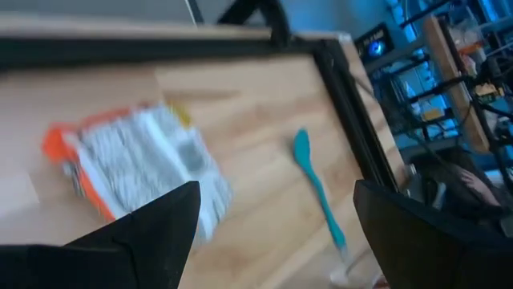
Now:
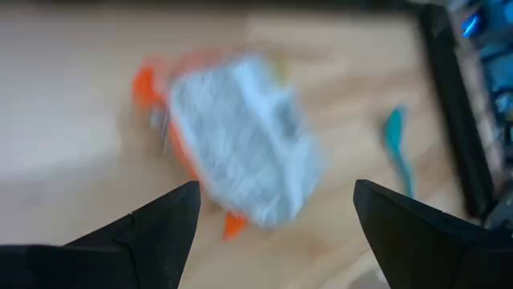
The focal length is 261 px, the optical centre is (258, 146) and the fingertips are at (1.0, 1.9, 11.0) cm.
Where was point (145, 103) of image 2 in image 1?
[56, 159]
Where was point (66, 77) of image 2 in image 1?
out of view
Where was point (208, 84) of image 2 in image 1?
[114, 135]
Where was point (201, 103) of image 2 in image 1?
[110, 152]
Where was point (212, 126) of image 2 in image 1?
[122, 170]
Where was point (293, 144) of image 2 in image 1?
[202, 176]
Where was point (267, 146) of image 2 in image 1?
[176, 180]
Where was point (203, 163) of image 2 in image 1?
[117, 202]
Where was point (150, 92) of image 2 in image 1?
[60, 149]
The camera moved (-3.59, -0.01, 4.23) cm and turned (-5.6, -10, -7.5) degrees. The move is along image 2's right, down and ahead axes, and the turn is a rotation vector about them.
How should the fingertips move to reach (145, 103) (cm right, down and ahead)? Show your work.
In image 1: (56, 159)
Lens distortion: small, but the shift is too small to rely on once the turn is undone
Depth ≈ 14.4 cm
Right of the camera = (x - centre x) · depth / focal length = (145 - 258) · 14.4 / 261 = -6.2 cm
Down from the camera = (y - centre y) · depth / focal length = (103 - 146) · 14.4 / 261 = -2.4 cm
Offset = (right, down, depth) - fingertips = (-6.2, -2.4, 14.4) - (1.0, 1.9, 11.0) = (-7.2, -4.3, 3.4) cm
Between the fingers? no
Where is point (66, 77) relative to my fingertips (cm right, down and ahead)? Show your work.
In image 1: out of view, so can't triangulate
Depth ≈ 14.9 cm
Right of the camera ≈ -11.1 cm
Down from the camera ≈ -4.0 cm
Offset = (right, down, depth) - fingertips = (-11.1, -4.0, 14.9) - (1.0, 1.9, 11.0) = (-12.1, -5.9, 3.9) cm
Between the fingers? no
